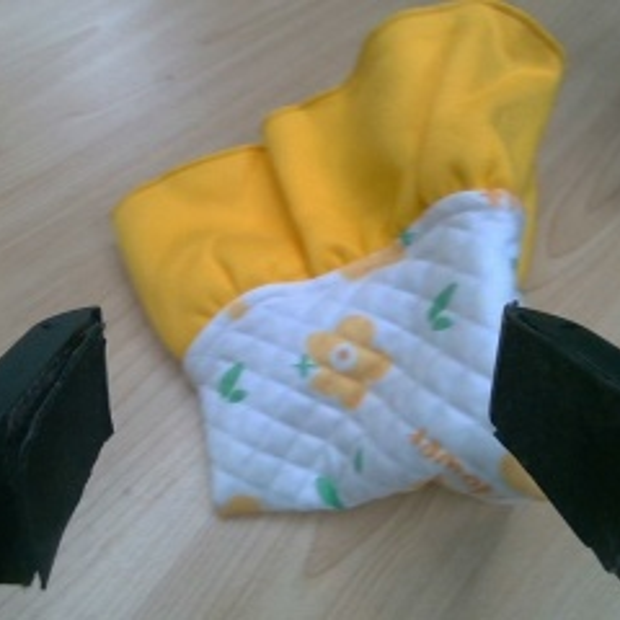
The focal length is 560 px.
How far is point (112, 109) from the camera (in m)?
0.293
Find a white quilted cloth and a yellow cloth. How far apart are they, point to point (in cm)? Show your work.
White quilted cloth: at (339, 365), depth ≈ 18.5 cm
Yellow cloth: at (282, 207), depth ≈ 22.3 cm
Difference in the image plane ≈ 6.1 cm
Depth difference = 22.3 - 18.5 = 3.8 cm
Distance = √(difference in the image plane² + depth difference²) = √(6.1² + 3.8²) = 7.2 cm
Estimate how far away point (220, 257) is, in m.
0.211
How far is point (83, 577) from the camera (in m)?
0.185
